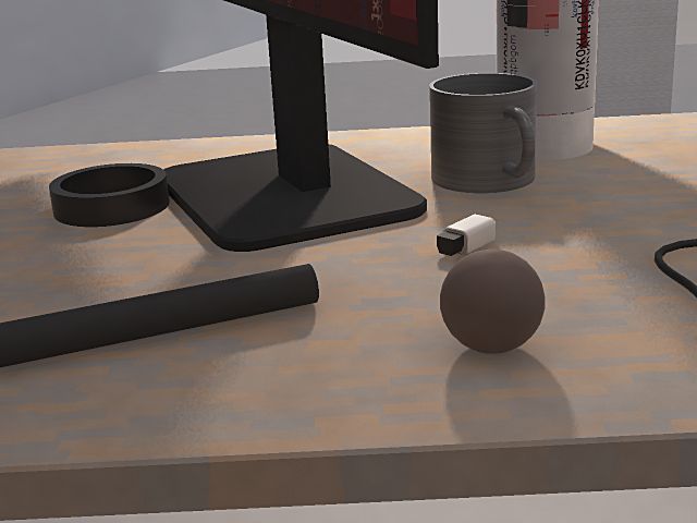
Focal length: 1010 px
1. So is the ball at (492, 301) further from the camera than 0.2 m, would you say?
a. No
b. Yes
b. Yes
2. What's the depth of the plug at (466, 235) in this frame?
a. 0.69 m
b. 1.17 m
a. 0.69 m
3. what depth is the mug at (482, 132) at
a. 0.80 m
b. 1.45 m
a. 0.80 m
